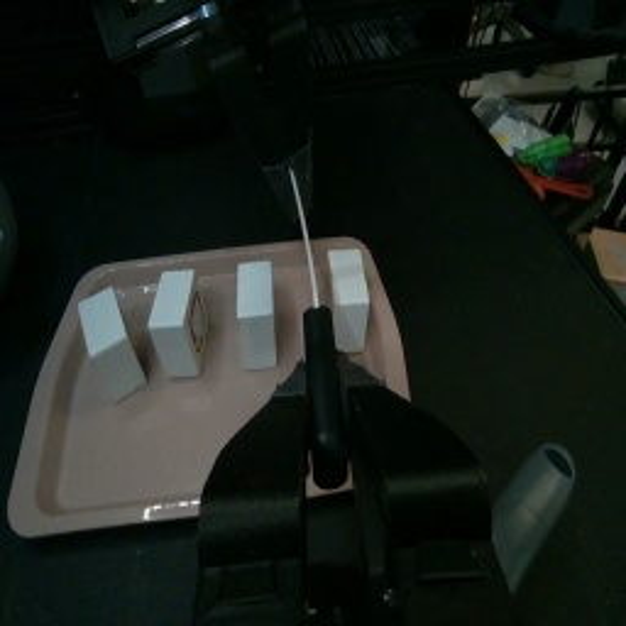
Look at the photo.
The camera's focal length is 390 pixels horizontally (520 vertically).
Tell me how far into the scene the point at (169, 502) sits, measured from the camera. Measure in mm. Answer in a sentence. Its depth is about 193 millimeters.
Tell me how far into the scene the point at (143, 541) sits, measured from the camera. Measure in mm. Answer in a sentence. Its depth is about 189 millimeters.
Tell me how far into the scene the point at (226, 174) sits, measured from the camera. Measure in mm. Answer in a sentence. Its depth is about 342 millimeters.
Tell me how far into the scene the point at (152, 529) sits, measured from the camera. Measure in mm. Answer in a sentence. Its depth is about 192 millimeters.
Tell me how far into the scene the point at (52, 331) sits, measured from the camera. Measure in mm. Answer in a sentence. Its depth is about 257 millimeters.
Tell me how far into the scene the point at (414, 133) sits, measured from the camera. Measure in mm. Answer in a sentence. Its depth is about 370 millimeters.
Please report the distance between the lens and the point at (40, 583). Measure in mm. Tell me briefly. About 181 millimeters.
